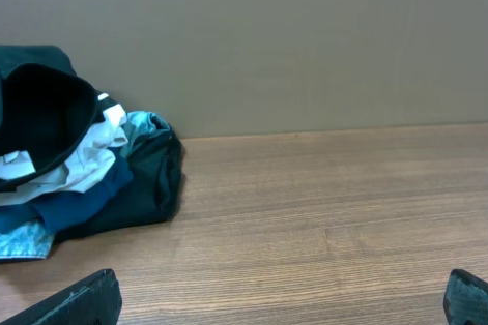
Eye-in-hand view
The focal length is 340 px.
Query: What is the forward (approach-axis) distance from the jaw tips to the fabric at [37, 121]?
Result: 25.4 cm
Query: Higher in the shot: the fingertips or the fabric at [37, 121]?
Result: the fabric at [37, 121]
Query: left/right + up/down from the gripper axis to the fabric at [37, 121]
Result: left by 25.2 cm, down by 3.5 cm
